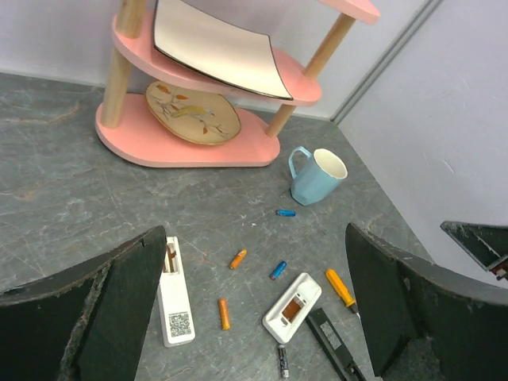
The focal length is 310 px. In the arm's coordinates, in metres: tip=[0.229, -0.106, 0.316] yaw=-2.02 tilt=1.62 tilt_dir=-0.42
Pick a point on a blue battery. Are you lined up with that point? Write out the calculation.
Blue battery: at (281, 266)
Where the gripper would land, going straight down: (134, 378)
Error right in the picture ≈ 0.199 m
Error up in the picture ≈ 0.189 m
Picture right, in the arm's axes = (cos(yaw), sin(yaw)) = (cos(-2.02), sin(-2.02)) = (-0.434, -0.901)
Picture up, in the arm's axes = (-sin(yaw), cos(yaw)) = (0.901, -0.434)
Move = error right · picture right + error up · picture up = 0.199 · (-0.434, -0.901) + 0.189 · (0.901, -0.434) = (0.084, -0.261) m
Target = tip + move = (0.229, -0.106) + (0.084, -0.261) = (0.313, -0.367) m
Length of the move = √(0.084² + (-0.261)²) = 0.274 m
Lined up (within 0.02 m)? 0.274 ≥ 0.02, so no
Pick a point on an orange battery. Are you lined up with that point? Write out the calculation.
Orange battery: at (223, 305)
Where the gripper would land, going straight down: (134, 378)
Error right in the picture ≈ 0.098 m
Error up in the picture ≈ 0.101 m
Picture right, in the arm's axes = (cos(yaw), sin(yaw)) = (cos(-2.02), sin(-2.02)) = (-0.434, -0.901)
Picture up, in the arm's axes = (-sin(yaw), cos(yaw)) = (0.901, -0.434)
Move = error right · picture right + error up · picture up = 0.098 · (-0.434, -0.901) + 0.101 · (0.901, -0.434) = (0.048, -0.132) m
Target = tip + move = (0.229, -0.106) + (0.048, -0.132) = (0.277, -0.238) m
Length of the move = √(0.048² + (-0.132)²) = 0.140 m
Lined up (within 0.02 m)? 0.140 ≥ 0.02, so no
